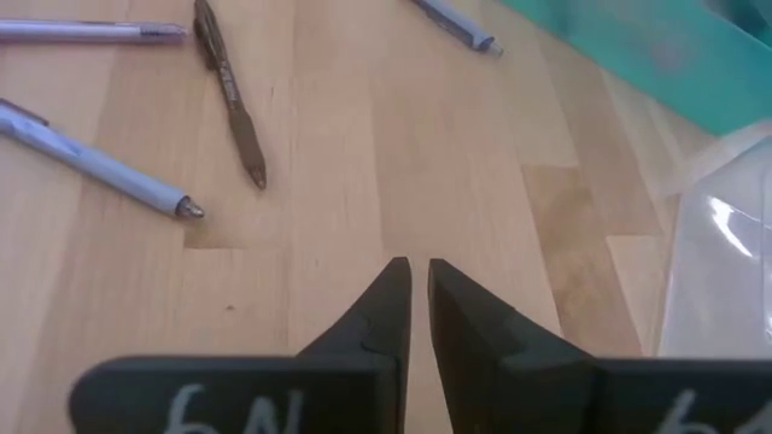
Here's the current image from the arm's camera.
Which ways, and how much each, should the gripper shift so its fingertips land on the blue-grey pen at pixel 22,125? left: 17.7 cm, up: 3.2 cm and forward: 8.5 cm
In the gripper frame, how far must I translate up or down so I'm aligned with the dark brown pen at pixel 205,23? up: 8.2 cm
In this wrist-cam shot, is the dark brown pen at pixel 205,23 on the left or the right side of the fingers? left
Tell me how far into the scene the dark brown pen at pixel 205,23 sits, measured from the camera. 23.4 cm
